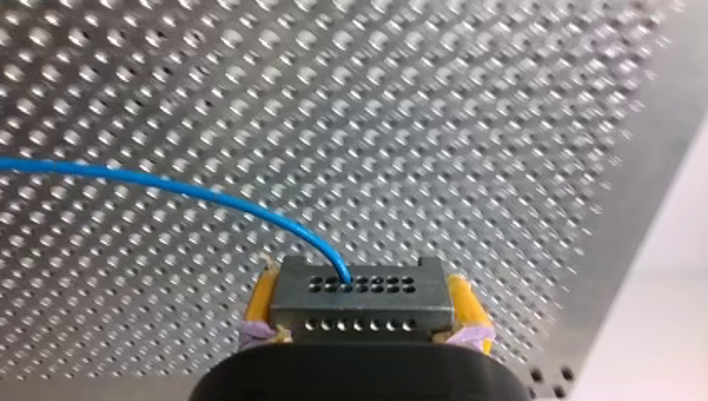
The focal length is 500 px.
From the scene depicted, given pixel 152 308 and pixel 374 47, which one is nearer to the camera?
pixel 374 47

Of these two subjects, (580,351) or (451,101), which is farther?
(580,351)

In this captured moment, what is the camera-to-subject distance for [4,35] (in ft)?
0.876

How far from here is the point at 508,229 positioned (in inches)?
14.42

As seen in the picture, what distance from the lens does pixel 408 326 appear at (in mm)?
112

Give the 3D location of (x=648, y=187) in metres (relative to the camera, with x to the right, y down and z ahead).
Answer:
(0.203, -0.018, 0.350)

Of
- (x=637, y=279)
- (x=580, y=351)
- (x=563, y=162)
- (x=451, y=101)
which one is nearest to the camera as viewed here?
(x=451, y=101)

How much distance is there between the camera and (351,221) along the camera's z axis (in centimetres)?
35.7

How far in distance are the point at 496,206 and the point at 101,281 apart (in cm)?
29.4

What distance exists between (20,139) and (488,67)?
0.922ft

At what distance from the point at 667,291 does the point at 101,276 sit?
0.464m

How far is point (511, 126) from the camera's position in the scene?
12.42 inches

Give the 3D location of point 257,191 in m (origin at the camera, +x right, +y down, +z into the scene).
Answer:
(-0.065, -0.016, 0.334)

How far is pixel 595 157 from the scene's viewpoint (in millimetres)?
333

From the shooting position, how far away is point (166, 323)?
0.405m

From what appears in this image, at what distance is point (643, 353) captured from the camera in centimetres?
49.4

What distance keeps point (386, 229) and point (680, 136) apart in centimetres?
20.0

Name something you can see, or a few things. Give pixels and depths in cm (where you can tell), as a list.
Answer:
- connector (359, 293): 11.6 cm
- table (418, 126): 31.2 cm
- blue cable (167, 184)
